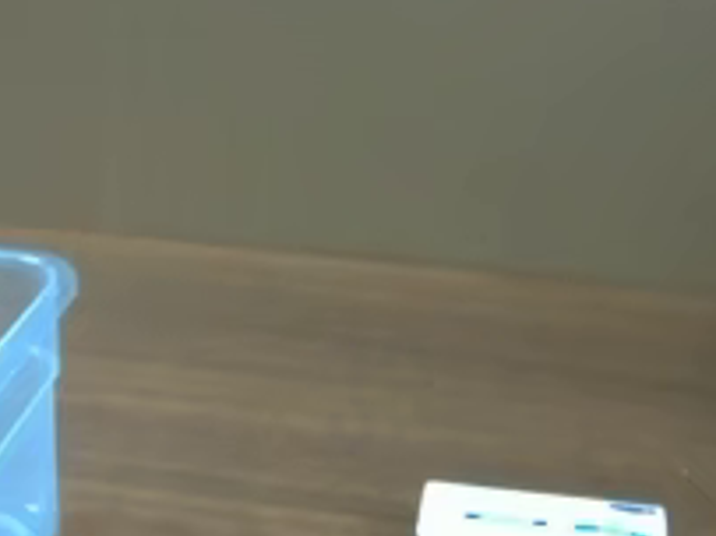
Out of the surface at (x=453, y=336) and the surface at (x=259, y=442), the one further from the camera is the surface at (x=453, y=336).
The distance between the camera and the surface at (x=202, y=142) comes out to 64 cm.
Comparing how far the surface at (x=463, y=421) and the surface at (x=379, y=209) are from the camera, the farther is the surface at (x=379, y=209).
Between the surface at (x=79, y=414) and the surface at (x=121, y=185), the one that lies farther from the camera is the surface at (x=121, y=185).
